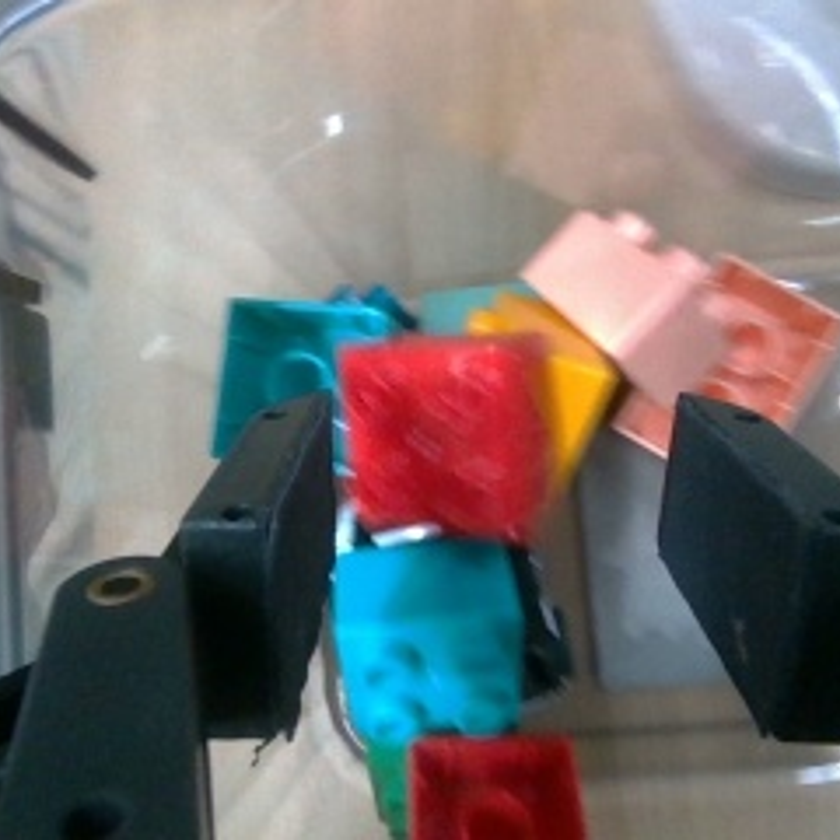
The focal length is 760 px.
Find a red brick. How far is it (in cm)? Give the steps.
Position in the image: (446, 435)
Edge pixels: (440, 336), (446, 528)
Apparent size = √((446 - 440)² + (528 - 336)²) = 192 px
Real size ≈ 3.4 cm
Distance = focal length · real size / apparent size = 760 · 3.4 / 192 = 13.5 cm
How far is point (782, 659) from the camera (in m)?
0.07
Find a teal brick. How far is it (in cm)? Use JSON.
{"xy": [432, 631], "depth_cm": 13.2}
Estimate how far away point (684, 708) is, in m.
0.19
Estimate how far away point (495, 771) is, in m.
0.14
